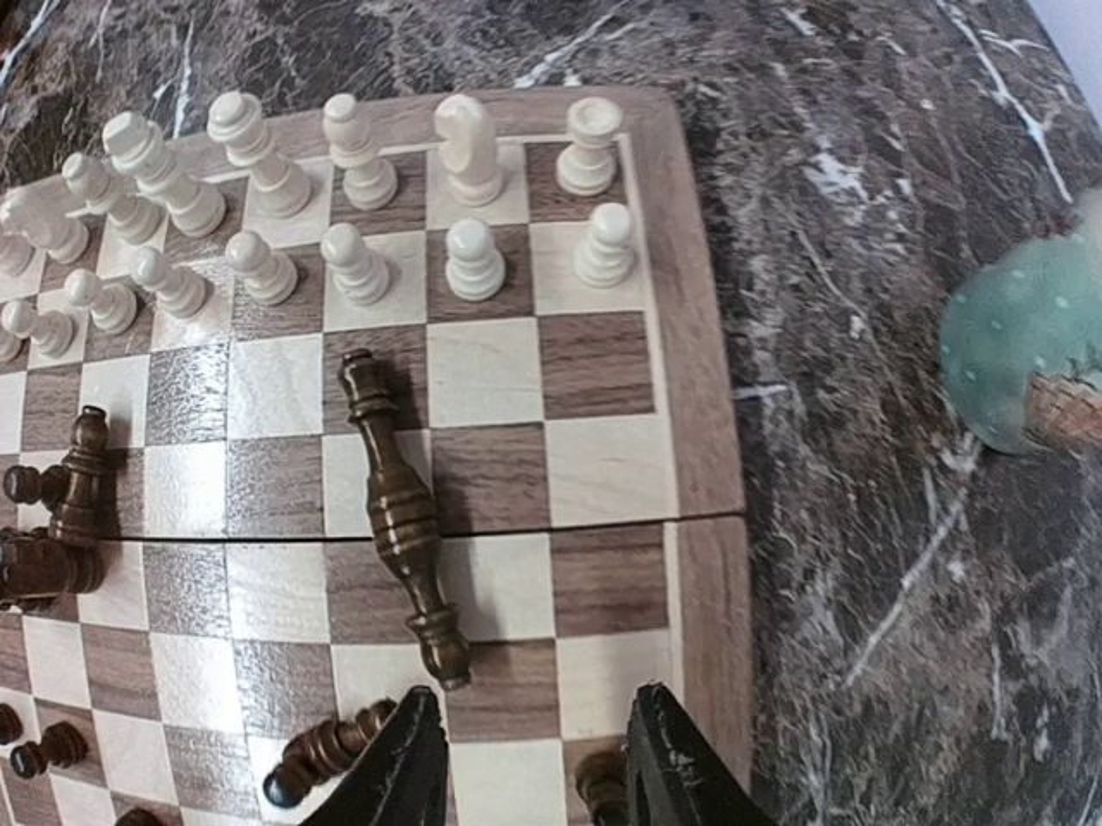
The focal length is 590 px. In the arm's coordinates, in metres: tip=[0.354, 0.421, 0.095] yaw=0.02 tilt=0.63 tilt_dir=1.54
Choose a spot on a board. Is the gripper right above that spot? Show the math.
Board: at (569, 417)
Spot straight below the gripper: (530, 650)
Error right in the picture ≈ 0.010 m
Error up in the picture ≈ 0.062 m
Picture right, in the arm's axes = (cos(yaw), sin(yaw)) = (cos(0.02), sin(0.02)) = (1.000, 0.020)
Picture up, in the arm's axes = (-sin(yaw), cos(yaw)) = (-0.020, 1.000)
Move = error right × picture right + error up × picture up = 0.010 × (1.000, 0.020) + 0.062 × (-0.020, 1.000) = (0.009, 0.062) m
Target = tip + move = (0.354, 0.421) + (0.009, 0.062) = (0.363, 0.483) m
Distance to move = √(0.009² + 0.062²) = 0.063 m
Lined up (within 0.02 m)? 0.063 ≥ 0.02, so no
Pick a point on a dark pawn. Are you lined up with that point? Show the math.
Dark pawn: at (66, 740)
Spot straight below the gripper: (530, 650)
Error right in the picture ≈ -0.154 m
Error up in the picture ≈ -0.048 m
Picture right, in the arm's axes = (cos(yaw), sin(yaw)) = (cos(0.02), sin(0.02)) = (1.000, 0.020)
Picture up, in the arm's axes = (-sin(yaw), cos(yaw)) = (-0.020, 1.000)
Move = error right × picture right + error up × picture up = -0.154 × (1.000, 0.020) + (-0.048) × (-0.020, 1.000) = (-0.153, -0.051) m
Target = tip + move = (0.354, 0.421) + (-0.153, -0.051) = (0.201, 0.370) m
Distance to move = √((-0.153)² + (-0.051)²) = 0.161 m
Lined up (within 0.02 m)? 0.161 ≥ 0.02, so no
